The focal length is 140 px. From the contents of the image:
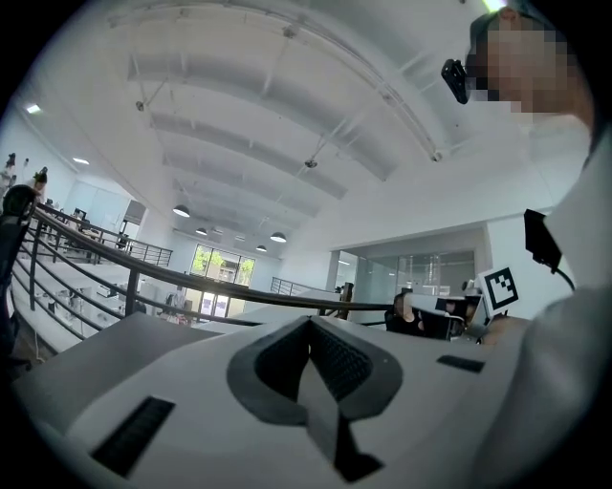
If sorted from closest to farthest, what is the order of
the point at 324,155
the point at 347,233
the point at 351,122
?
the point at 351,122 < the point at 324,155 < the point at 347,233

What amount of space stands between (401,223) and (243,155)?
3.79 m

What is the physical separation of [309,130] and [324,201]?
2667mm

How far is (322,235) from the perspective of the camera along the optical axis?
4637 mm

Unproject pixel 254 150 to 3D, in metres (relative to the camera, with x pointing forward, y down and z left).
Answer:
(3.014, -2.320, 1.256)

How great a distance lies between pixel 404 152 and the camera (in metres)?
2.15

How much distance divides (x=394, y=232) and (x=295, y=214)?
3.85m

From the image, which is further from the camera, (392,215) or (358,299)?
(358,299)

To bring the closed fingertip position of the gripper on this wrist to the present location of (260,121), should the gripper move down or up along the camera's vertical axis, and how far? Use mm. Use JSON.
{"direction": "up", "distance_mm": 2516}

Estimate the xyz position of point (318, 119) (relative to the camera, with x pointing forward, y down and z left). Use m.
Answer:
(2.043, -2.211, -0.216)

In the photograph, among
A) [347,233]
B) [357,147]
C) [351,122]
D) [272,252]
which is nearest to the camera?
[351,122]

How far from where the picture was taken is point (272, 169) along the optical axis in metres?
3.64

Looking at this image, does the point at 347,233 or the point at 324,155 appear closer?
the point at 324,155

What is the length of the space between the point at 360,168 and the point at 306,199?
2.20m

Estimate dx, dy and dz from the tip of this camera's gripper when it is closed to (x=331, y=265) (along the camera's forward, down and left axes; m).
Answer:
(4.269, 0.580, -0.757)

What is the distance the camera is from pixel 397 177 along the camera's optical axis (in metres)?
2.55

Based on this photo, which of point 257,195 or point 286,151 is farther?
point 257,195

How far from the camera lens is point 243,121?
2266 mm

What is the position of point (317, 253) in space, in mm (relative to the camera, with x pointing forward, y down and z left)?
(4951, 278, -394)

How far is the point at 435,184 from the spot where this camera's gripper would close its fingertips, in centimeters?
295.7

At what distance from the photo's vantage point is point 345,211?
12.683 ft

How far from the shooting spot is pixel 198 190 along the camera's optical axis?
14.919 feet

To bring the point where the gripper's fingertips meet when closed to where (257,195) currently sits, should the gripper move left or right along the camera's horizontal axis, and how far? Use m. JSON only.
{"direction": "left", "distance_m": 1.649}

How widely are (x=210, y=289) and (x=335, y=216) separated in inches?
156.23

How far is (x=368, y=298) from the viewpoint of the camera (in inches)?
187.57

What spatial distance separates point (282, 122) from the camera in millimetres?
2241

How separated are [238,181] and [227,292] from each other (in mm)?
4421
